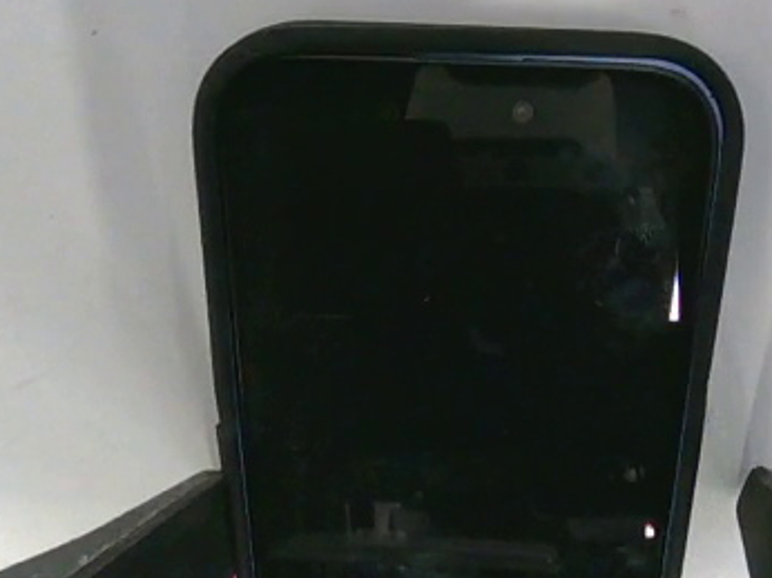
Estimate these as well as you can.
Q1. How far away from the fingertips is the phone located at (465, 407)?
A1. 1.7 cm.

